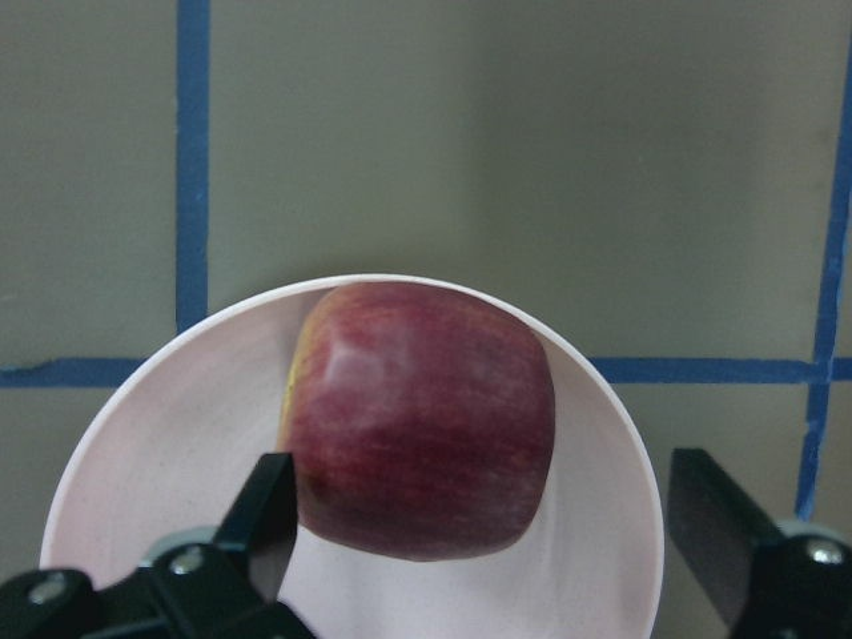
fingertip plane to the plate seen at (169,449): 3.1 cm
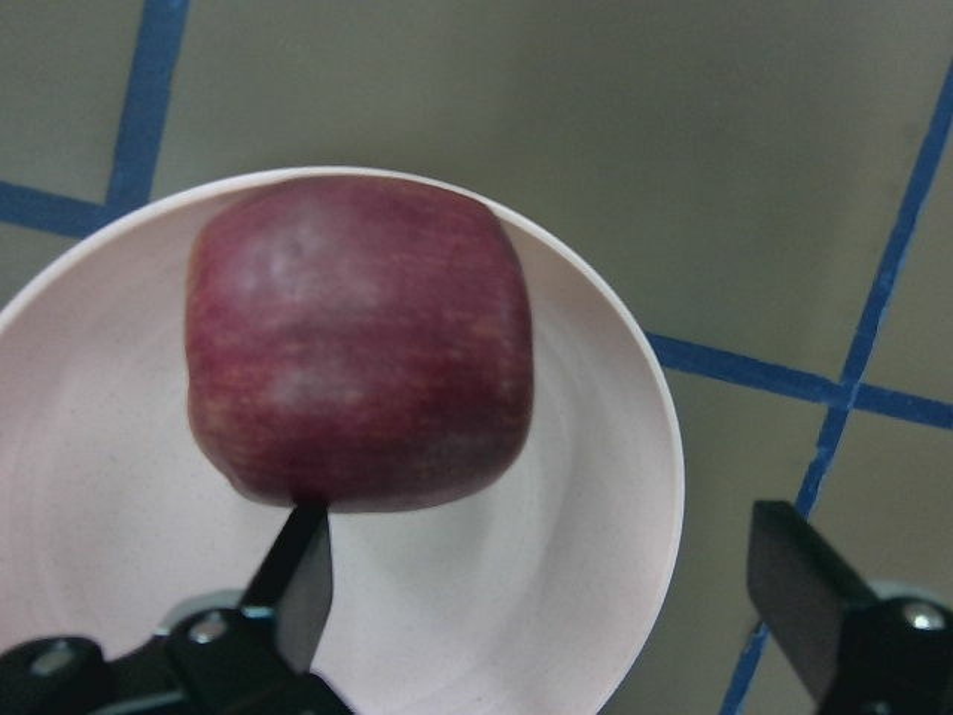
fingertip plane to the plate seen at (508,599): 5.9 cm
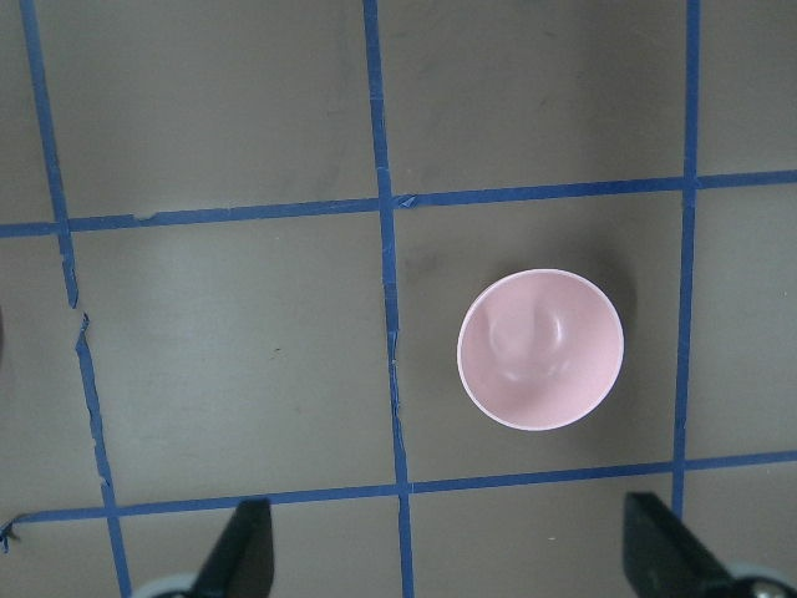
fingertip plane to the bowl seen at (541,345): 30.4 cm
